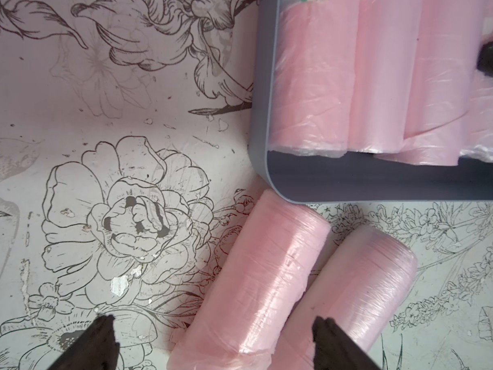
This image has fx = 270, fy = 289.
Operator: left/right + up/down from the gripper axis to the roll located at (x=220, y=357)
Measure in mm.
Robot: Right: 2 mm / down: 68 mm.
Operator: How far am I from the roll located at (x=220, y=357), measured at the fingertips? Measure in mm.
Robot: 76 mm.
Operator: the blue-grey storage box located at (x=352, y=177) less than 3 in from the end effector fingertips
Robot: No.
